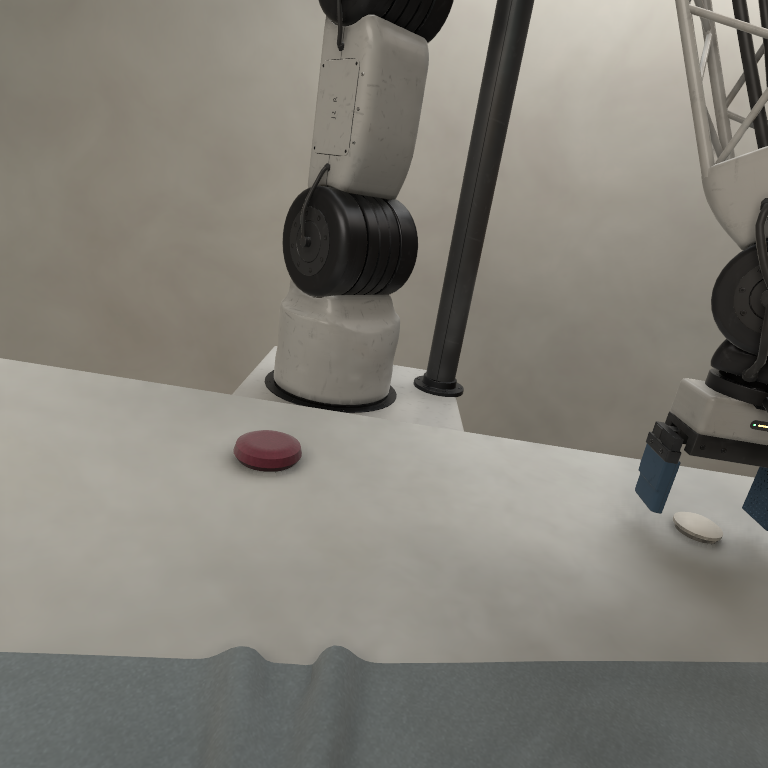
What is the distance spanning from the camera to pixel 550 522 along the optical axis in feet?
1.592

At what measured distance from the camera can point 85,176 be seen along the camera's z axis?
186.3 centimetres

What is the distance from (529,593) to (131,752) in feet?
0.860

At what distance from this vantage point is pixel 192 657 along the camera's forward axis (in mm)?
295

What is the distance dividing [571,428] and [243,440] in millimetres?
1809

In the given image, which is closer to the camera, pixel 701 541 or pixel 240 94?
pixel 701 541

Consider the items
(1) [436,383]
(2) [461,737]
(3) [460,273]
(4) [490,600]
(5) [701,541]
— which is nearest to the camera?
(2) [461,737]

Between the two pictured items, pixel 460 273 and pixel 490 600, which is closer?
pixel 490 600

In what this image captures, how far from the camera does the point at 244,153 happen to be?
1.819m

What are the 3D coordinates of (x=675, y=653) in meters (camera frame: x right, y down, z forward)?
(0.191, 0.176, 0.355)

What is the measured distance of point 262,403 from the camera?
63.7 cm

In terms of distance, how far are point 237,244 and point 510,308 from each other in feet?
3.276

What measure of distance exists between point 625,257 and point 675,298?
0.788 ft

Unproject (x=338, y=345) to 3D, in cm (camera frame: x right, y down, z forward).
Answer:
(-6.4, -5.4, 76.5)

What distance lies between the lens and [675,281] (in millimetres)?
1901

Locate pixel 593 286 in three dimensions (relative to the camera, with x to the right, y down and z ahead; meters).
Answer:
(0.740, -0.344, 1.917)

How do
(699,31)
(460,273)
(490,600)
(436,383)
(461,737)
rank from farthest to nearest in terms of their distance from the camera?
(699,31) > (436,383) > (460,273) > (490,600) > (461,737)

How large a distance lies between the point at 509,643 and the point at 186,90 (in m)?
1.948

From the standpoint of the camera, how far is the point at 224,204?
1875mm

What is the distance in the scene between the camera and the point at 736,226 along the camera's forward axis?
16.57 inches

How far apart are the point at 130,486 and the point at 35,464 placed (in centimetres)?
8.4

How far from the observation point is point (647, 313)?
6.367 ft

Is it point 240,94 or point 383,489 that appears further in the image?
point 240,94
